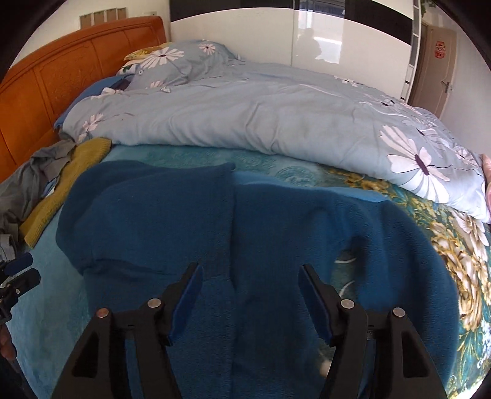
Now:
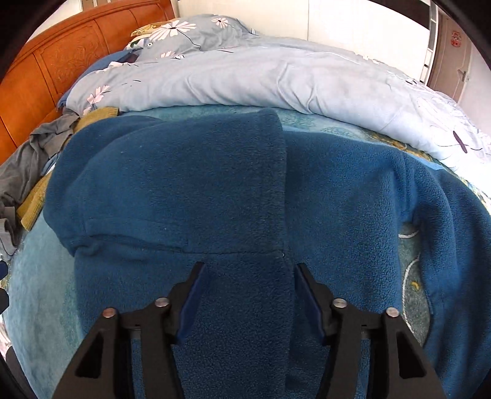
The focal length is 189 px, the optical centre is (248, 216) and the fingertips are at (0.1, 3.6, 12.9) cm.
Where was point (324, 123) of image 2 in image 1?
[284, 163]
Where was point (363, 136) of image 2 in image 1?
[319, 172]
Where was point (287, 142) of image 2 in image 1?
[236, 196]
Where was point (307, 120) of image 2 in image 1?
[269, 161]
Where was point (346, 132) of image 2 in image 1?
[303, 170]
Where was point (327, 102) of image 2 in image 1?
[287, 145]
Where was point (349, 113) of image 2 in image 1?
[307, 152]
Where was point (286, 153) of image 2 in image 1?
[233, 205]
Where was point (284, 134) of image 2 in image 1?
[235, 189]
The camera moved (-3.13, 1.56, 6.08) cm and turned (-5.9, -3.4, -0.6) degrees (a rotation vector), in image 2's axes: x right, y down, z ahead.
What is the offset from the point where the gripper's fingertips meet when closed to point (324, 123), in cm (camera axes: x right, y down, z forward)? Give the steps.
Match in image 1: (284, 163)
Lens distortion: too large to triangulate
Estimated depth ≈ 24.3 cm
Right of the camera ≈ 11.4 cm
Down from the camera ≈ -14.0 cm
Offset = (right, down, depth) - fingertips = (11.4, -14.0, 24.3) - (0.1, 3.6, 12.9) = (11.3, -17.6, 11.4) cm
Would closing now pinch that exact spot? no
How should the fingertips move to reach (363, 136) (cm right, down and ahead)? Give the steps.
Match in image 1: (319, 172)
Lens distortion: too large to triangulate
Estimated depth ≈ 22.6 cm
Right of the camera ≈ 17.1 cm
Down from the camera ≈ -11.9 cm
Offset = (right, down, depth) - fingertips = (17.1, -11.9, 22.6) - (0.1, 3.6, 12.9) = (17.0, -15.5, 9.7) cm
Would closing now pinch that exact spot? no
